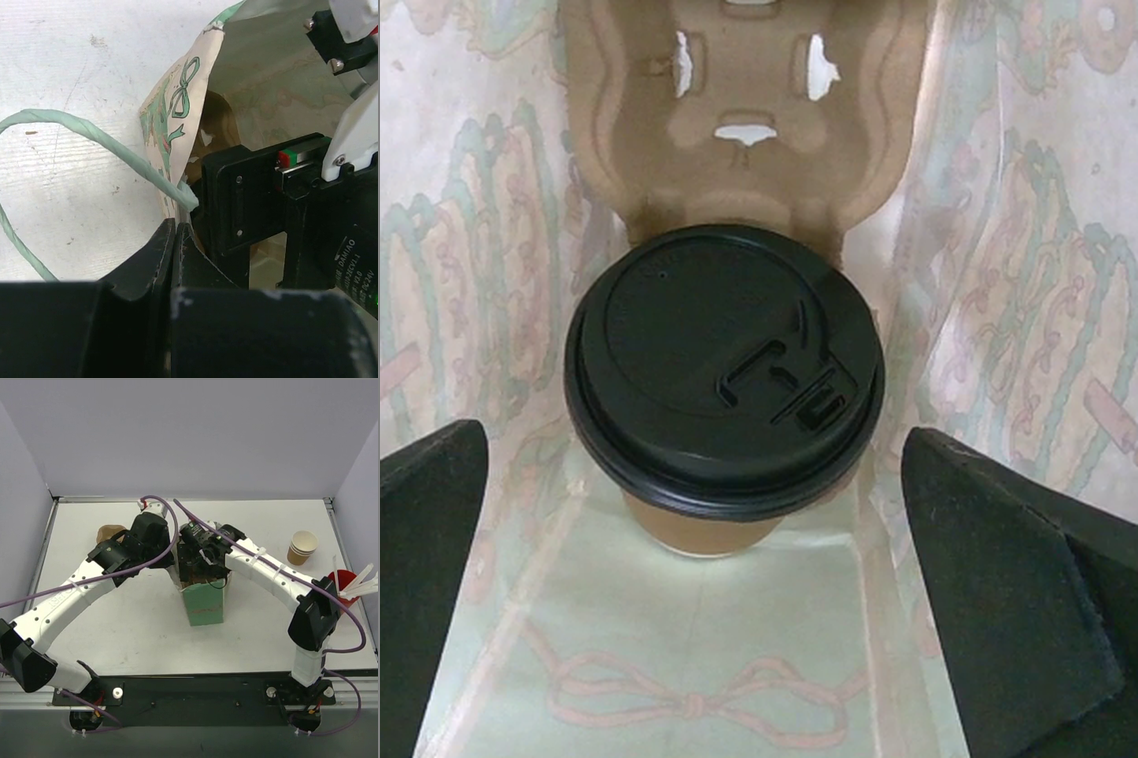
Query: tool tip to the takeout coffee at column 724, row 368, distance please
Result: approx. 1.3 in
